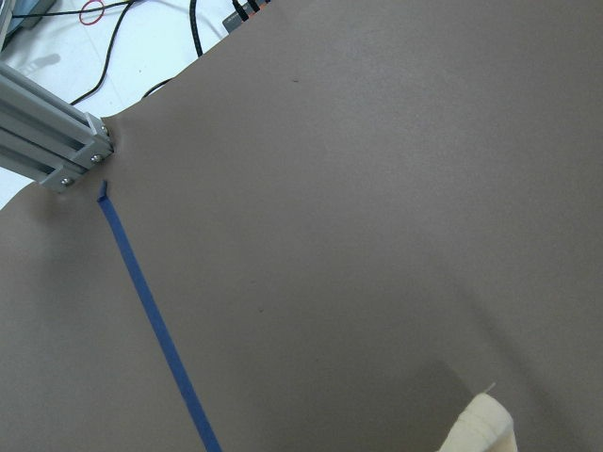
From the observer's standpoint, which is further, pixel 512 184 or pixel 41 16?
pixel 41 16

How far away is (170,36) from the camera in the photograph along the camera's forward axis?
0.54 m

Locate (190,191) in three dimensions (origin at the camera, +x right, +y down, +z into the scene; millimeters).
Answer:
(-88, -26, 343)

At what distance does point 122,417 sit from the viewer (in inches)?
12.33

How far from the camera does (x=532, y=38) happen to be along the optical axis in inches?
11.44

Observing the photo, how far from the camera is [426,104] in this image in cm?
30.2

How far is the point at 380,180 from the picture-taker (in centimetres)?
29.9

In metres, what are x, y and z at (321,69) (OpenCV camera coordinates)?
(0.015, -0.119, 0.334)

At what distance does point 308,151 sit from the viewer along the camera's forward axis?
32.1 cm

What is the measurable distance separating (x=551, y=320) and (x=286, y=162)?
19.9cm

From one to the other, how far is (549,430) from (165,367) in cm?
24.5

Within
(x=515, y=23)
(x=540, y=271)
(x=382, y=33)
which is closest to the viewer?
(x=540, y=271)

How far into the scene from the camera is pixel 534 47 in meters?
0.29

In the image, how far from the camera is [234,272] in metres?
0.32

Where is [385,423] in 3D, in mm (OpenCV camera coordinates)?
(50, 119, 260)

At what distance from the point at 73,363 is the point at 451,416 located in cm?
27.7

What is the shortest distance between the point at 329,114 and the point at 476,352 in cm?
19.0

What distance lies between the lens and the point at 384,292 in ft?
0.92

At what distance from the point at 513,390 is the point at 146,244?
27.2 cm

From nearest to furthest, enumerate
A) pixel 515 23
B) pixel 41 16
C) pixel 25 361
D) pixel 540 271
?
1. pixel 540 271
2. pixel 515 23
3. pixel 25 361
4. pixel 41 16

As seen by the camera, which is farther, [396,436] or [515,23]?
[515,23]

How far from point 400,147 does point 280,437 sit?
0.679 feet
